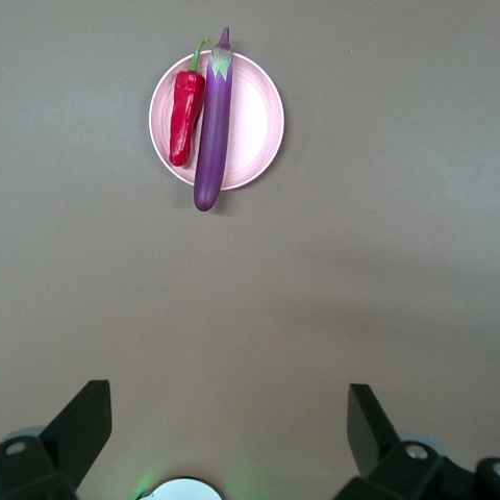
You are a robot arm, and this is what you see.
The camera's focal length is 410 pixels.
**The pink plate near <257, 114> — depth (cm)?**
approx. 60.6 cm

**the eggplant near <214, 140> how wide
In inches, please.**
approx. 1.4 in

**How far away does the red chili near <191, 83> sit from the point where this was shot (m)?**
approx. 0.558 m

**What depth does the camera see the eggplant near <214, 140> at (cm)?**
approx. 56.6 cm

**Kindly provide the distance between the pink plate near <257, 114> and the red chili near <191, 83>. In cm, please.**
approx. 10.7 cm

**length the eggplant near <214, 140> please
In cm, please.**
approx. 25.8 cm

